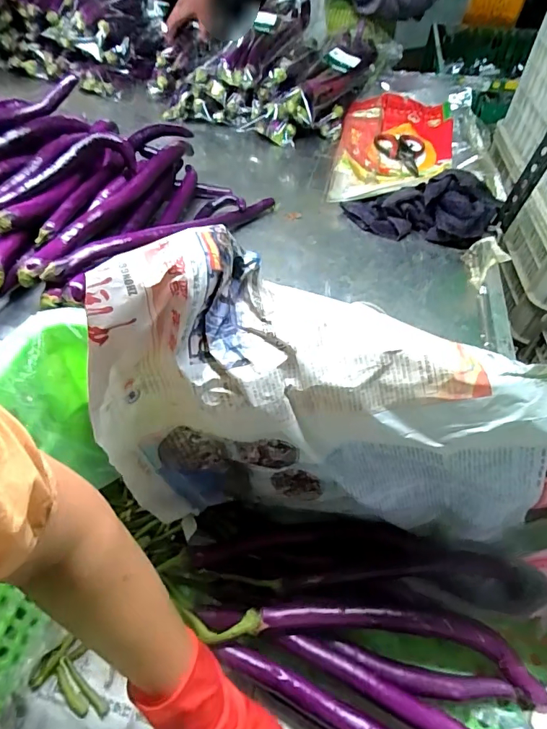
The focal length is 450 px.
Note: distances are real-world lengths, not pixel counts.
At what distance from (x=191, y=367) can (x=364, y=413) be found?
5.85 inches

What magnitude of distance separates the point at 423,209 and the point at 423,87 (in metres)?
0.614

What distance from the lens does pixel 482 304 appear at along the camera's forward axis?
24.13 inches

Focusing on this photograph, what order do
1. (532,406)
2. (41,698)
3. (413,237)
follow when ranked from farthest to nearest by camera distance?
(413,237)
(41,698)
(532,406)

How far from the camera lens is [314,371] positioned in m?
0.371

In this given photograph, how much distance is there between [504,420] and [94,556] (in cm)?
32.3

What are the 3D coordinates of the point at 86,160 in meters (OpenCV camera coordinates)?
(-0.280, -0.306, 0.679)

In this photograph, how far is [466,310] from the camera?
606 millimetres

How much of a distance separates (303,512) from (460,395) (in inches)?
11.65

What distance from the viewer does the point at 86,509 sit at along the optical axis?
0.306 metres

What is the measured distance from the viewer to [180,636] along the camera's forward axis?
34.7 cm

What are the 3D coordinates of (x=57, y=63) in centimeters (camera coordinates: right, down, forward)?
(-50.8, -70.6, 106.2)

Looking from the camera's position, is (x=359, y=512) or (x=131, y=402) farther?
(x=359, y=512)

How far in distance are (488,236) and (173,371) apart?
0.530 meters

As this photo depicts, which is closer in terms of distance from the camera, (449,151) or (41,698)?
(41,698)

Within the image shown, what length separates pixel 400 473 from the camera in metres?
0.453

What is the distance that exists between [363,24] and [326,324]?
0.989 metres

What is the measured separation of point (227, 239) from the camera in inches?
15.00

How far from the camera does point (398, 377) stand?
37.2cm

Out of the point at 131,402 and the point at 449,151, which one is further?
the point at 449,151

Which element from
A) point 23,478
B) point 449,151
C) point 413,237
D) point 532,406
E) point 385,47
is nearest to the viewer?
point 23,478

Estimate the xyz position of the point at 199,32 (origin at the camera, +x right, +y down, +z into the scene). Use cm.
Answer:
(-18.3, -82.0, 111.9)

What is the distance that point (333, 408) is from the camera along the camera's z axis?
383 millimetres
